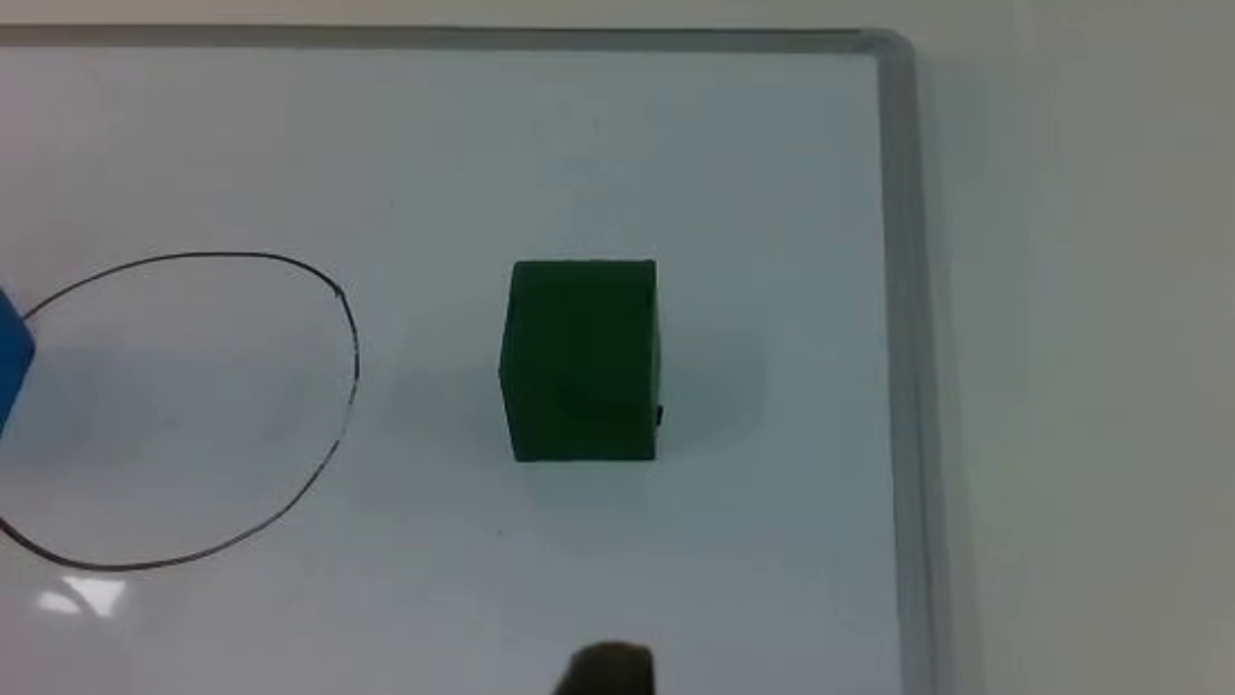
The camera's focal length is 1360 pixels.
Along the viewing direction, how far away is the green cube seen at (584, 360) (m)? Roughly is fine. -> 0.44
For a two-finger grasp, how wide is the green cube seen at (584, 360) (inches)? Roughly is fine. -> 2
